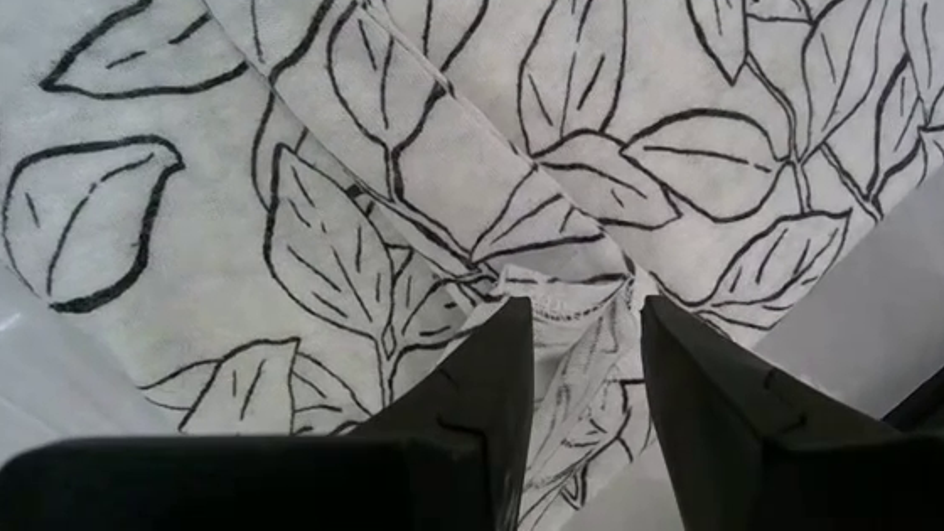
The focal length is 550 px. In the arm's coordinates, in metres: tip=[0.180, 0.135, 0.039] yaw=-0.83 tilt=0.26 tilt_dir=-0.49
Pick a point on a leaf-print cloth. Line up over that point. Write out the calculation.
Leaf-print cloth: at (359, 127)
Going straight down, the gripper lands at: (544, 269)
Gap right in the image ≈ -0.043 m
Gap up in the image ≈ 0.036 m
Image right, in the arm's axes = (cos(yaw), sin(yaw)) = (cos(-0.83), sin(-0.83)) = (0.675, -0.738)
Image up, in the arm's axes = (-sin(yaw), cos(yaw)) = (0.738, 0.675)
Move = gap right × image right + gap up × image up = -0.043 × (0.675, -0.738) + 0.036 × (0.738, 0.675) = (-0.002, 0.056) m
Target = tip + move = (0.180, 0.135) + (-0.002, 0.056) = (0.178, 0.191) m
Length of the move = √((-0.002)² + 0.056²) = 0.056 m
Lined up before the move (within 0.02 m)? 0.056 ≥ 0.02, so no
